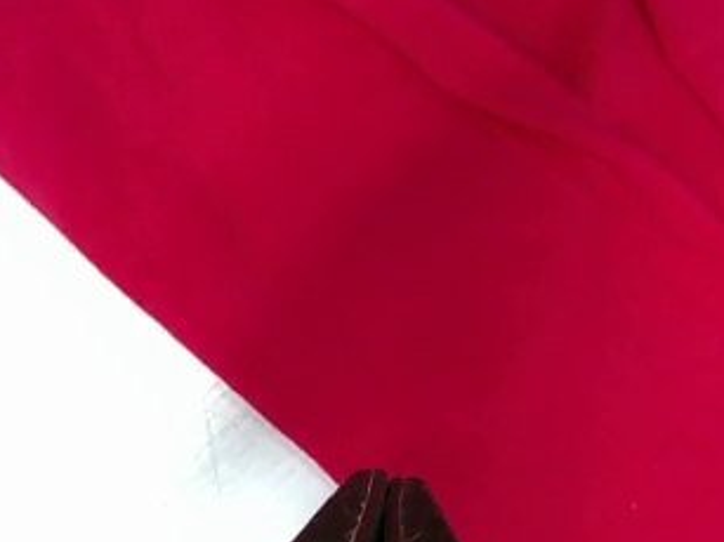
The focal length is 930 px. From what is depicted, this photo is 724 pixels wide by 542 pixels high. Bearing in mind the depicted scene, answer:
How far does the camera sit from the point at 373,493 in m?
0.13

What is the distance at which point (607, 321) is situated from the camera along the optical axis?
0.741 ft

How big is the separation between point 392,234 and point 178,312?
55 mm

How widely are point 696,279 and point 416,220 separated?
0.234 feet

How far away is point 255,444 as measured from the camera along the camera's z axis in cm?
23.1

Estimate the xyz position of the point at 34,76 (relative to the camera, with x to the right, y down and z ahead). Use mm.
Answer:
(-74, -44, 222)

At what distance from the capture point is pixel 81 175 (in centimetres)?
22.4

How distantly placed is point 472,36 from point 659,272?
7.2cm

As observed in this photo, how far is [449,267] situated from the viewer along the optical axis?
22.3 centimetres

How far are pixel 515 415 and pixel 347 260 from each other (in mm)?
57

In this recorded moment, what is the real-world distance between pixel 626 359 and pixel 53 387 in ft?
0.47

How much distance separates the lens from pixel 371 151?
22.2 centimetres

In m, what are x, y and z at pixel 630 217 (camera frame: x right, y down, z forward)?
(0.065, -0.013, 0.224)

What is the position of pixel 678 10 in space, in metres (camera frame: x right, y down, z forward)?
(0.076, -0.062, 0.224)

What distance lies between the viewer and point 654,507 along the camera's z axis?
0.23 metres

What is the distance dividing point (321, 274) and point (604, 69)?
8.3 centimetres

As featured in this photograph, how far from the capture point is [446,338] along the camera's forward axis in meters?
0.22

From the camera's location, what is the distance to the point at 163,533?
23.1 centimetres
